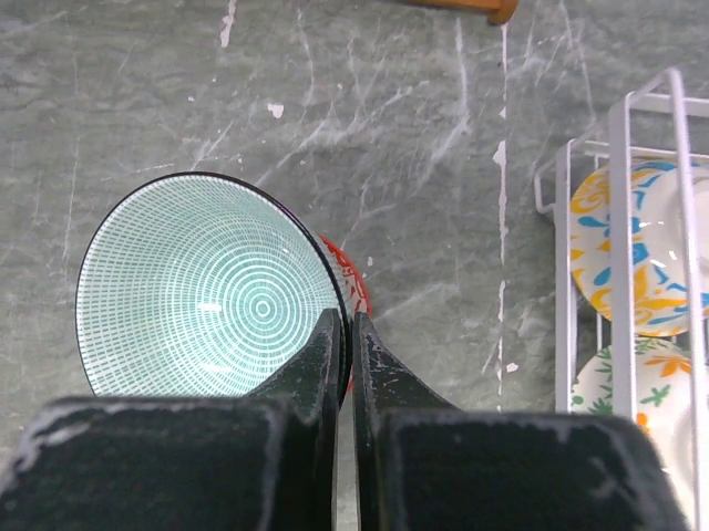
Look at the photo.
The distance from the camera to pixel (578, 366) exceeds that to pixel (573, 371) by 55 mm.
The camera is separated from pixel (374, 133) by 332 mm.
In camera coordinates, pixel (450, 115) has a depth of 341 mm.
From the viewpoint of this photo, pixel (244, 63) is 330 mm away.
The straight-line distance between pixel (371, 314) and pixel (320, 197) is 93 mm.
